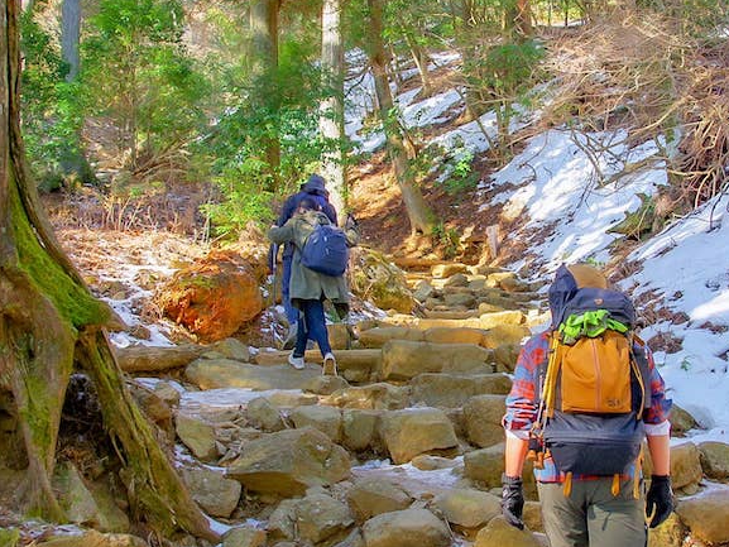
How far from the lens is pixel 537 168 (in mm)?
20881

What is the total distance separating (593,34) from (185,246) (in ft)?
18.0

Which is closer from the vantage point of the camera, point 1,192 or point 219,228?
point 1,192

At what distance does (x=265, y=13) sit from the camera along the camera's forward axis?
1660cm

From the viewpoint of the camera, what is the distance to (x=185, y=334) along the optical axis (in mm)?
9797

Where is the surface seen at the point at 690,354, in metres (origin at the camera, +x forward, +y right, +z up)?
(8.80, 3.13, -0.78)

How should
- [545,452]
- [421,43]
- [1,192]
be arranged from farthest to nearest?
[421,43] > [1,192] > [545,452]

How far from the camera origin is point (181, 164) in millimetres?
15767

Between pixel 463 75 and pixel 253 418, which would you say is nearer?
pixel 253 418

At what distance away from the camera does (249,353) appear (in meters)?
9.72

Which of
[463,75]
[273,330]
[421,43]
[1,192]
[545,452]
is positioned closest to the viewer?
[545,452]

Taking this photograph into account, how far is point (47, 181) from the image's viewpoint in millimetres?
14868

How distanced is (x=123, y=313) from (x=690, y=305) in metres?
5.85

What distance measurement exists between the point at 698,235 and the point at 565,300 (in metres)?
8.37

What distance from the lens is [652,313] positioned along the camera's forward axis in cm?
1014

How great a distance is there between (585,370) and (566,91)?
7604 mm

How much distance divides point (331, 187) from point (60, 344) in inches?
421

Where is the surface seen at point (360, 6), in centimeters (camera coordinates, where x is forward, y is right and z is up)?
(1750, -4, 491)

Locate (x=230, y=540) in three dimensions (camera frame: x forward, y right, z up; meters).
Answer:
(5.44, -0.74, -1.50)

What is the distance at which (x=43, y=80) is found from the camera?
1562cm

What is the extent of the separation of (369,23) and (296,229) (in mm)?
9897

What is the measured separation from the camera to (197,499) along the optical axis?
19.4ft
